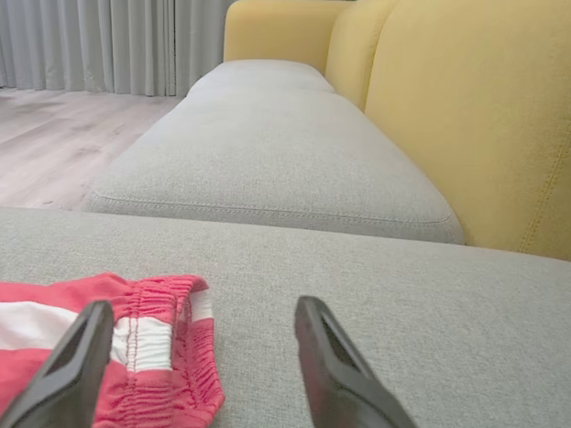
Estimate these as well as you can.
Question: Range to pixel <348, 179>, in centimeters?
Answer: 70.0 centimeters

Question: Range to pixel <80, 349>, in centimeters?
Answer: 8.3 centimeters

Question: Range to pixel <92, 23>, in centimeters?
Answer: 354.1 centimeters

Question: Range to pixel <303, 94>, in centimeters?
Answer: 147.5 centimeters

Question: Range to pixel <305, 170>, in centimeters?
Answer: 71.0 centimeters

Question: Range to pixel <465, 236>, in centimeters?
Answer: 72.2 centimeters

